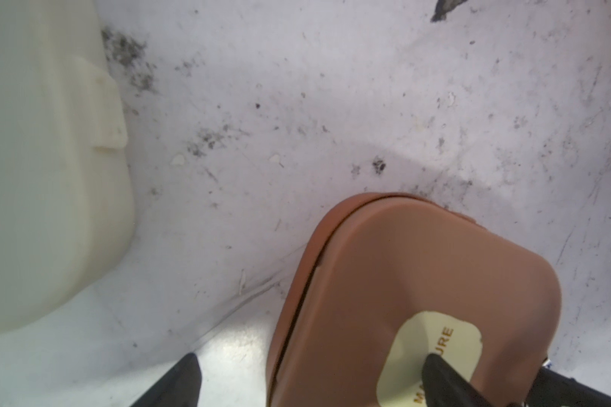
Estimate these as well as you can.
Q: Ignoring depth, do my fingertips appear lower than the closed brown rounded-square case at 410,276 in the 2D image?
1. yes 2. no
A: 1.
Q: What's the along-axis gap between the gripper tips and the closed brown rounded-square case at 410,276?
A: 9 mm.
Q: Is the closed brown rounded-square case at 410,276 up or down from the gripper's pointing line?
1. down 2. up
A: 2.
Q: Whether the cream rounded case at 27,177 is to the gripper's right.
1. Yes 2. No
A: 2.
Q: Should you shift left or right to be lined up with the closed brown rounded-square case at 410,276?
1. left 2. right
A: 2.
